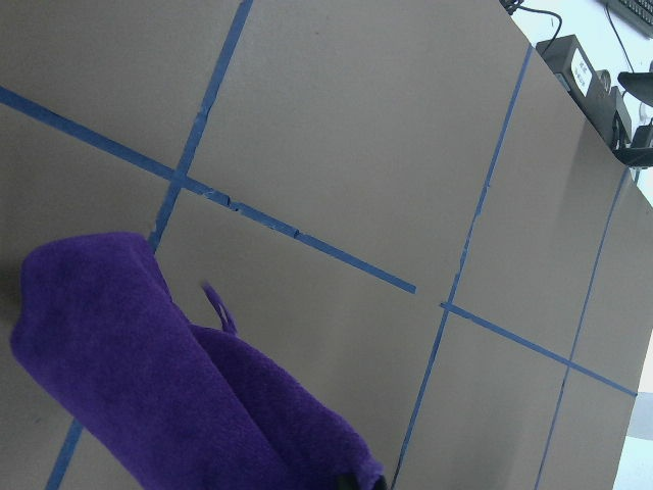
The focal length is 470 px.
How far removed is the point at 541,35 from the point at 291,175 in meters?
0.671

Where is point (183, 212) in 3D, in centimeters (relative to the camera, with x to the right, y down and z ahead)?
(-12.0, -2.9, 39.5)

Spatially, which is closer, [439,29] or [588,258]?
[439,29]

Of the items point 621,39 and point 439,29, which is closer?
point 439,29

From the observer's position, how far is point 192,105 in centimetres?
39.0

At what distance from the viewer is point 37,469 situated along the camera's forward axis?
13.64 inches

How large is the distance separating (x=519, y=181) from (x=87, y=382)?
2.085 ft

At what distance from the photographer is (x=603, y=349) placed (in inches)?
38.33

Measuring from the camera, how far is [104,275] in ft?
0.943

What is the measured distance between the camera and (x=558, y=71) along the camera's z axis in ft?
2.756

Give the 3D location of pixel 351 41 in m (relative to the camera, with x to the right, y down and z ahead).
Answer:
(0.025, -0.211, 0.485)

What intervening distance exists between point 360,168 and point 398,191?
6.4cm

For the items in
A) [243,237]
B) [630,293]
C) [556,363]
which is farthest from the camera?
[630,293]

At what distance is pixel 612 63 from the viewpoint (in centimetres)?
108.0

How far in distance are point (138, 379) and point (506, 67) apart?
2.039ft

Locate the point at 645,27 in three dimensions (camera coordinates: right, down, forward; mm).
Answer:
(782, -543, 1156)

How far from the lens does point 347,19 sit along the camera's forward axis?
48.0cm

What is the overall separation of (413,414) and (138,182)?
1.458 ft

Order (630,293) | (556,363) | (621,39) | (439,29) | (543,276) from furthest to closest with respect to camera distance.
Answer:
(621,39) > (630,293) > (556,363) > (543,276) > (439,29)

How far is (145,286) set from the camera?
0.290 m

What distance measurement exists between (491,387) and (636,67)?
946mm

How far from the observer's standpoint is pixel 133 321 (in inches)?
10.76
